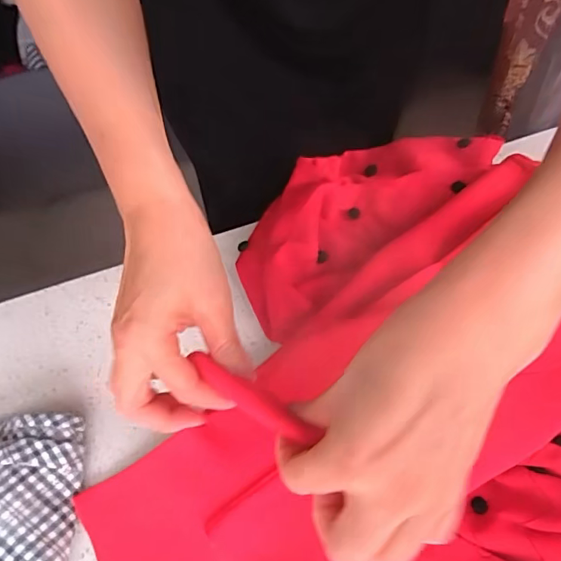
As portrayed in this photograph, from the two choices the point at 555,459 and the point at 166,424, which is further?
the point at 555,459

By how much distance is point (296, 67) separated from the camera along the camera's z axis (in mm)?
545

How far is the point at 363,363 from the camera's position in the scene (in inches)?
7.95

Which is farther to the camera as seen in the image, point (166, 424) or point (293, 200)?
point (293, 200)

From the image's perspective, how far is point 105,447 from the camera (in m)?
0.406

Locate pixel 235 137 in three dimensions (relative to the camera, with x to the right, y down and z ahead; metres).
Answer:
(-0.043, -0.144, 0.544)

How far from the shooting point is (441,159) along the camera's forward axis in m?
0.506

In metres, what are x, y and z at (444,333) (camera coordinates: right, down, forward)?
(0.065, 0.022, 0.181)

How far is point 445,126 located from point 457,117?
0.028m

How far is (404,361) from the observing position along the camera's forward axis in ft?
0.603

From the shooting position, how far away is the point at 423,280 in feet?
1.273

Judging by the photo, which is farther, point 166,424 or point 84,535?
point 84,535

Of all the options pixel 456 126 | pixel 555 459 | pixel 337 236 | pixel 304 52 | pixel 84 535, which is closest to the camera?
pixel 555 459

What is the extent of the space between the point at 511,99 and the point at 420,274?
10.38 inches

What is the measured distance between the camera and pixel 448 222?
42.1 centimetres

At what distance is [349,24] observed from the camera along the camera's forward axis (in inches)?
21.13

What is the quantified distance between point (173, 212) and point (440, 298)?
16.2 centimetres

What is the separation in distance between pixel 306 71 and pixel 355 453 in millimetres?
464

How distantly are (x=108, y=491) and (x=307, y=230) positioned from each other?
0.927 ft

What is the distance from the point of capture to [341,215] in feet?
1.595

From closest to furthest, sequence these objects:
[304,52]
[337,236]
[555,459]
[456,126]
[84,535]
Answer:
[555,459], [84,535], [337,236], [304,52], [456,126]

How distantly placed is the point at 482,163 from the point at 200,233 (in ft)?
1.134

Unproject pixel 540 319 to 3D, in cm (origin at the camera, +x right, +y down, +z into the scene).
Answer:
(11.0, 1.7, 19.2)
